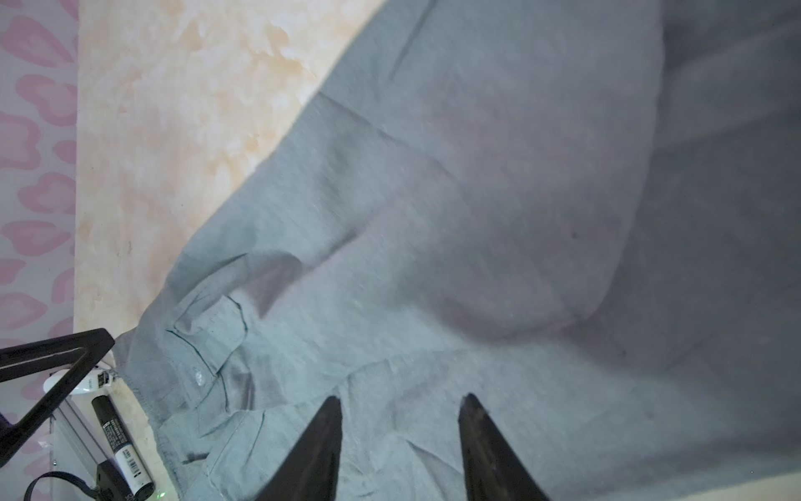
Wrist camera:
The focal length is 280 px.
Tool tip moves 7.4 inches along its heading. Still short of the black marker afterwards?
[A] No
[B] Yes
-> A
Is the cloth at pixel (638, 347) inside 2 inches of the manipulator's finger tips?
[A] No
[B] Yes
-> A
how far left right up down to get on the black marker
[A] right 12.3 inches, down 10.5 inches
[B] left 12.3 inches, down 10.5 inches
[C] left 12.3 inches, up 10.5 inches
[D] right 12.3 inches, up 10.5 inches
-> B
